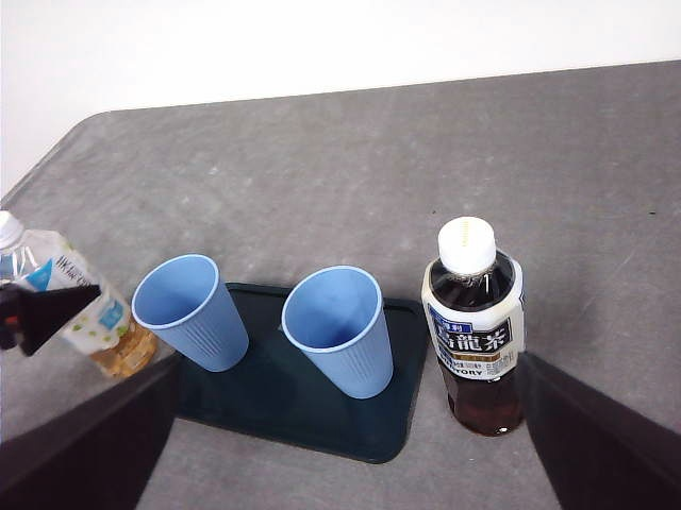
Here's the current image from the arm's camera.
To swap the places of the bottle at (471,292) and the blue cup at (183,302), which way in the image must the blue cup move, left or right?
Right

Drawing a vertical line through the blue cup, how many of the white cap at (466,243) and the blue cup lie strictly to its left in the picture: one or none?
None

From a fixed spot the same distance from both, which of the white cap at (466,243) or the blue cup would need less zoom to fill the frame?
The blue cup

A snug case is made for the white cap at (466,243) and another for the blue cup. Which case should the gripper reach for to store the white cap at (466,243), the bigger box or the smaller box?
The smaller box

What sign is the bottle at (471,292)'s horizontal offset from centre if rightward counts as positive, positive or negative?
Positive

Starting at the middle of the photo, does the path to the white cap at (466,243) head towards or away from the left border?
Away from

